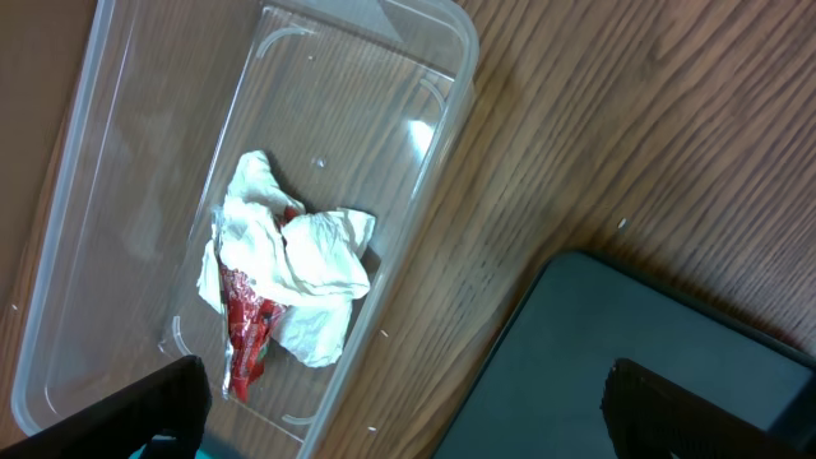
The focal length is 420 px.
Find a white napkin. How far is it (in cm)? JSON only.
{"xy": [304, 273], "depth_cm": 26.0}
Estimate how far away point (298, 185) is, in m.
0.294
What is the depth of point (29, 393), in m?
0.258
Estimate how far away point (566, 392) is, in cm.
25.7
